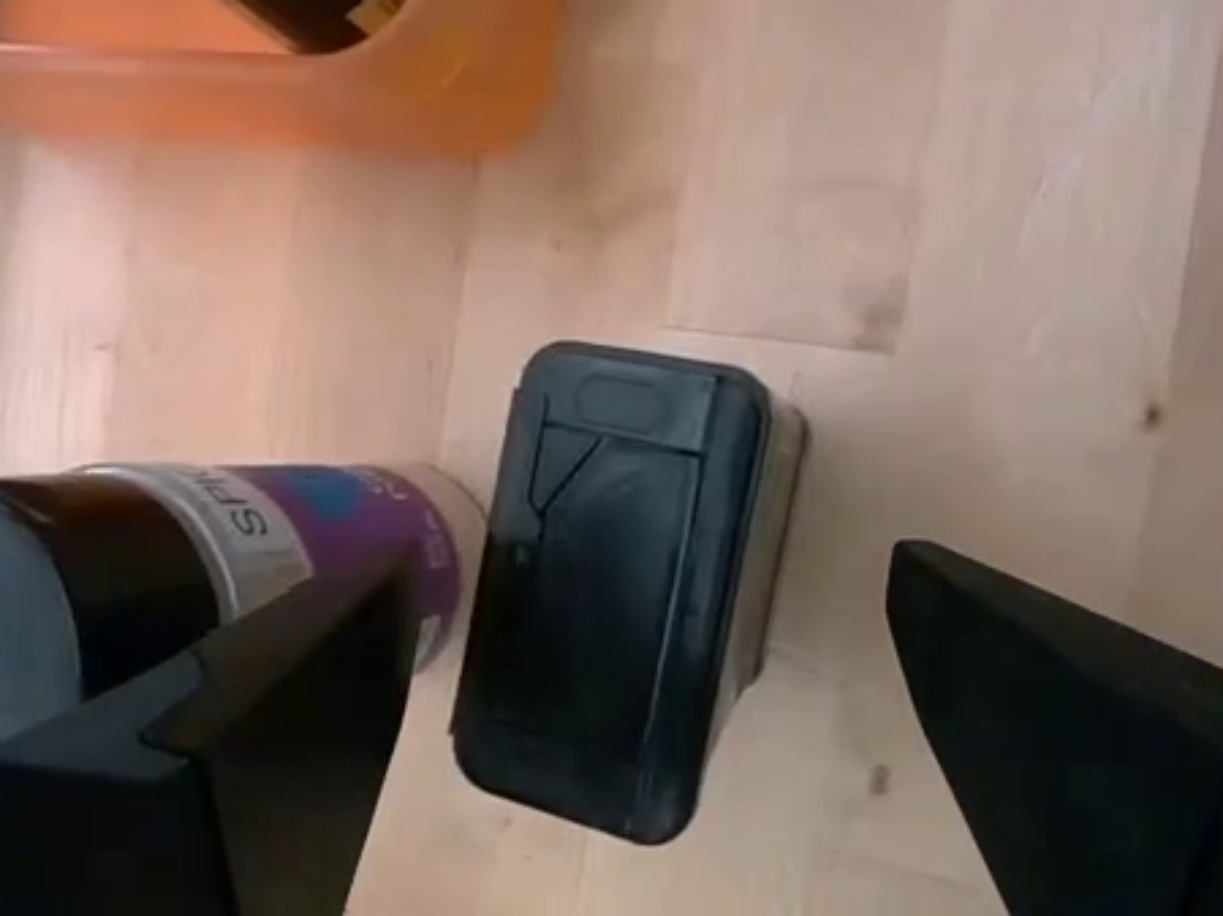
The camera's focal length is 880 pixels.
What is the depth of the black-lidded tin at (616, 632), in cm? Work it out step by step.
Actual size: about 5.5 cm
Edge pixels: (579, 824), (670, 357)
Apparent size = sqrt((670 - 579)^2 + (824 - 357)^2) = 476 px
Distance = focal length * actual size / apparent size = 880 * 5.5 / 476 = 10.2 cm
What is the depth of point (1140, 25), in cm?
15.9
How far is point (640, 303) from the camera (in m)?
0.18
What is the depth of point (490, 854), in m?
0.19
